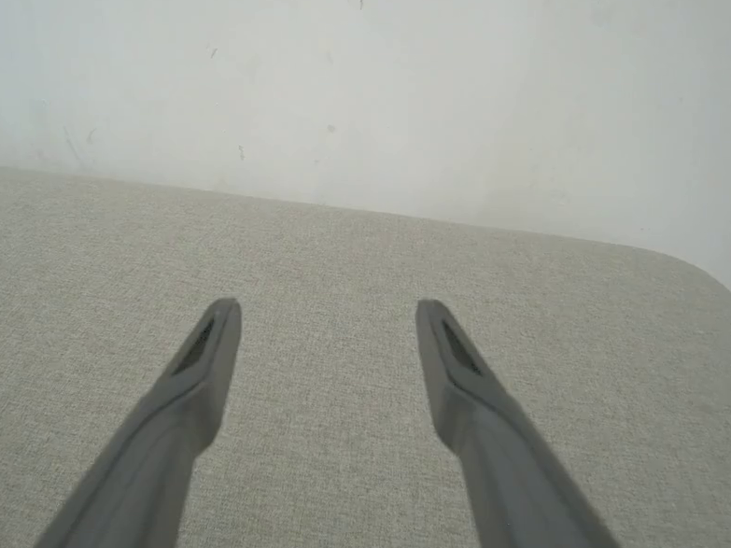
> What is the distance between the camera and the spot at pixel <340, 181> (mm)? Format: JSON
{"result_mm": 647}
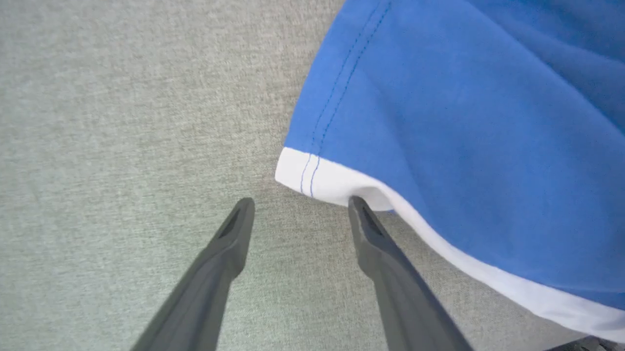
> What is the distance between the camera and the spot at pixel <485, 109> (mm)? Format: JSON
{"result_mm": 110}
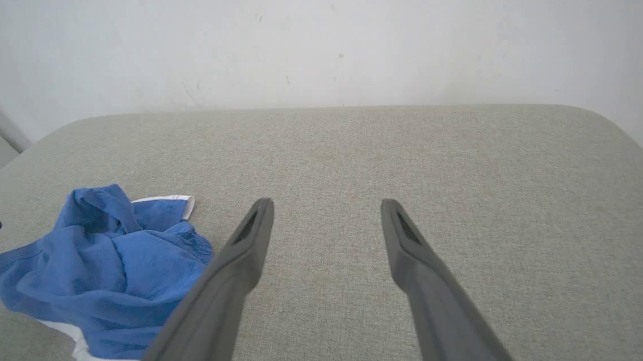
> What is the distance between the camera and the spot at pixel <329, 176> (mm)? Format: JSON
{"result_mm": 345}
